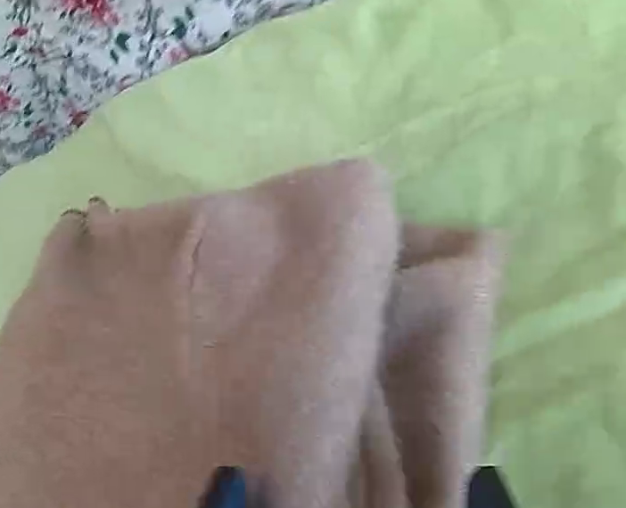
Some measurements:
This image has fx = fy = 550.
Q: The point at (501, 310) vs the point at (164, 134): is the first one nearer the camera?
A: yes
Q: Please tell me the depth of the point at (90, 60) as seen from the camera. No need to be exact.
A: Its depth is about 16 in.
Q: I want to know how far the point at (47, 34) is from the camera. No need to be exact.
A: 15 in, roughly.
Q: closer one? the point at (615, 148) / the point at (179, 49)
A: The point at (615, 148) is closest.
